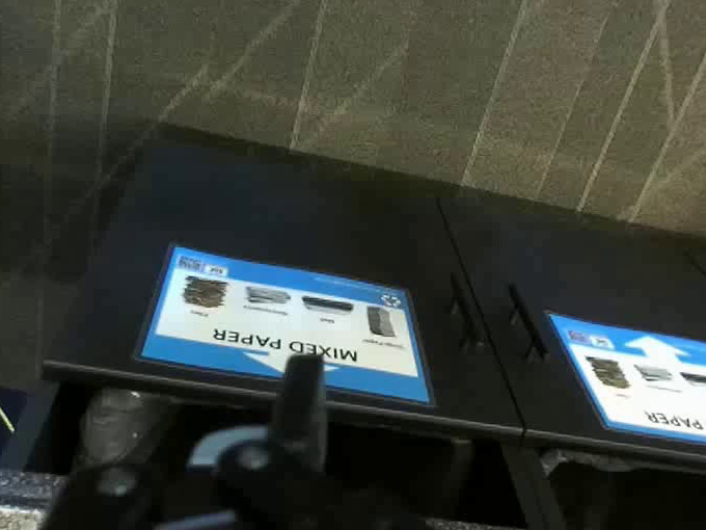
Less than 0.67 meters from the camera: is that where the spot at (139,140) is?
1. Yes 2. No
2. No
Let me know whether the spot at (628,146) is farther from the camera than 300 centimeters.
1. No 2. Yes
1. No
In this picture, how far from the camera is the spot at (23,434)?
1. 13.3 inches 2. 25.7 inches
2. 25.7 inches
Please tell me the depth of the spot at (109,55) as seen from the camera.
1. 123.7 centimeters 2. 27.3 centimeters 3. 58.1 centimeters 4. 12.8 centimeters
1. 123.7 centimeters
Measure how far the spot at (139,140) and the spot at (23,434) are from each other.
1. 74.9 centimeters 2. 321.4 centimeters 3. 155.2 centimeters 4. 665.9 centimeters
1. 74.9 centimeters
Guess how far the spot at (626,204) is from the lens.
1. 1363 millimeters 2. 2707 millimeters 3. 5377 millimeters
1. 1363 millimeters
